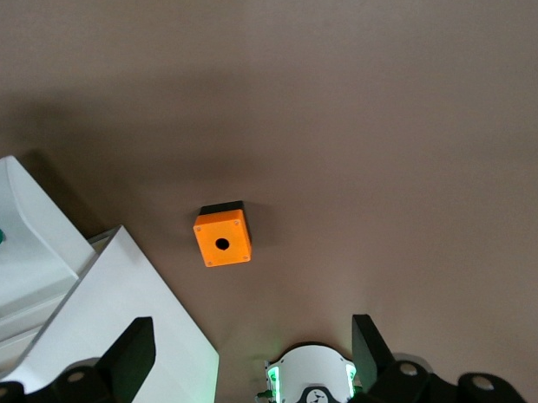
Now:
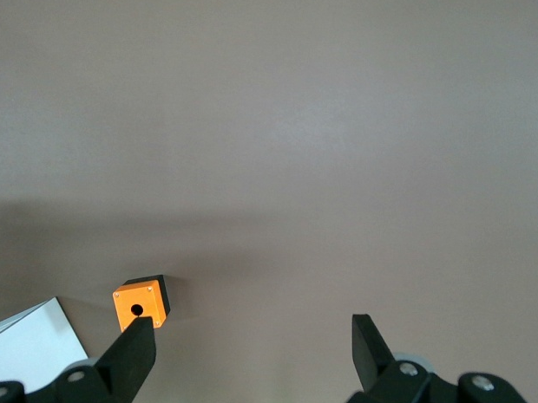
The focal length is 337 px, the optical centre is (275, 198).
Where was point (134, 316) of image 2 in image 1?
[220, 251]
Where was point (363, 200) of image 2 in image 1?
[500, 111]
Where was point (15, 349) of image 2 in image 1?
[102, 292]
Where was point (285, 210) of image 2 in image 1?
[398, 124]
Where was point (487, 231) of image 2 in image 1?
out of view
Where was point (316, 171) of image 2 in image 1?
[447, 71]
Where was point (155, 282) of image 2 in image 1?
[239, 212]
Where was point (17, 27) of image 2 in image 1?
out of view
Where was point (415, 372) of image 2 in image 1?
on the gripper
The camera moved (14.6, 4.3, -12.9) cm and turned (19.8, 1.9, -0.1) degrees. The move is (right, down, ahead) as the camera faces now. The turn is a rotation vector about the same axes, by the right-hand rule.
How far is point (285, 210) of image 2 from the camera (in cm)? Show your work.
In image 1: (398, 124)
Lens distortion: small
Without the rotation = (398, 124) rotated by (-19.8, -1.9, 0.1) degrees = (384, 242)
Shift in x = 384 - 285 = 99 px
Pixels from centre = 384 - 275 = 109 px
Depth = (focal length * move right - pixels from centre * move ahead) / shift = (337 * 14.6 - 109 * (-12.9)) / 99 = (4920.2 - (-1406.1)) / 99 = 6326.3 / 99 = 63.9 cm
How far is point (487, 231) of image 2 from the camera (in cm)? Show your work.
In image 1: out of view, so can't triangulate
Depth by eye: about 65.6 cm
